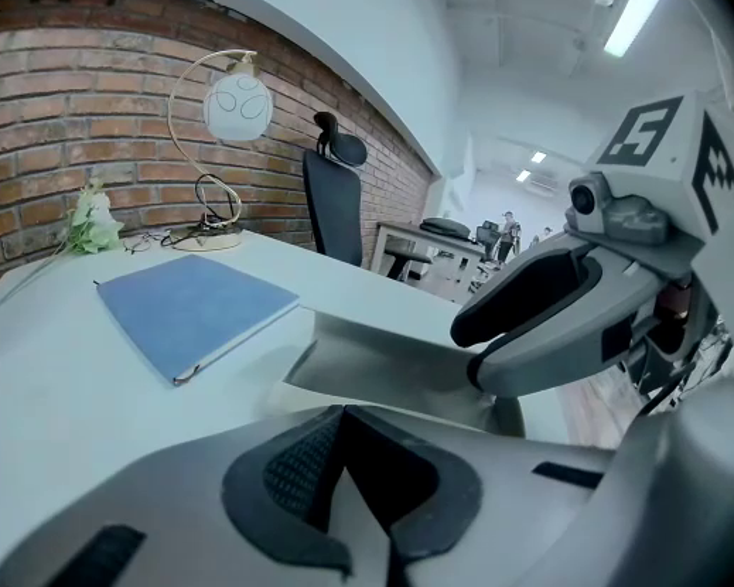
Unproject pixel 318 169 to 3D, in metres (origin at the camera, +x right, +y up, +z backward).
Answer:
(-0.151, 0.414, -0.639)

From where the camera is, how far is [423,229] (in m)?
1.914

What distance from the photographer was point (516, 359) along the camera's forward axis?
8.2 cm

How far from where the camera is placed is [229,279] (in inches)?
8.66

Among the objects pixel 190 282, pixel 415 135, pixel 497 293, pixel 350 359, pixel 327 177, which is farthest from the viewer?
pixel 415 135

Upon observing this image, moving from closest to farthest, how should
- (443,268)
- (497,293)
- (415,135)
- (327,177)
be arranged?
1. (497,293)
2. (327,177)
3. (415,135)
4. (443,268)

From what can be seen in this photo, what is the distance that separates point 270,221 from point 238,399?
2.638 feet

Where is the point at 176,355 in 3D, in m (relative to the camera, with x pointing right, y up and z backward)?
(-0.131, -0.042, -0.110)

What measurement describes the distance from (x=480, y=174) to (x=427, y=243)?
13.807 ft

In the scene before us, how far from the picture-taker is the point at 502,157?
3822 millimetres

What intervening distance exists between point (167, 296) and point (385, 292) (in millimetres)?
275

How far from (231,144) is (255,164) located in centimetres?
11.1

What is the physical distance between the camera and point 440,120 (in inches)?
69.00

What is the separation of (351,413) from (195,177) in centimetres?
71.6

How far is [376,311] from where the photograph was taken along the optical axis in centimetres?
25.3

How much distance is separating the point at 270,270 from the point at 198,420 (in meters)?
0.245

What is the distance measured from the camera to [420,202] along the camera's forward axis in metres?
2.548

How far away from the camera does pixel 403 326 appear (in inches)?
9.31

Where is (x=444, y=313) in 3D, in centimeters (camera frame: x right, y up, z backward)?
(11.0, -2.7, -29.4)

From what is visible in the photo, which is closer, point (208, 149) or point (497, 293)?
point (497, 293)

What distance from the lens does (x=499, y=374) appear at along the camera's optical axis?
0.087 metres

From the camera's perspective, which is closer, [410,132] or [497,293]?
[497,293]

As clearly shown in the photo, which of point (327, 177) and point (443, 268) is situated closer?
point (327, 177)
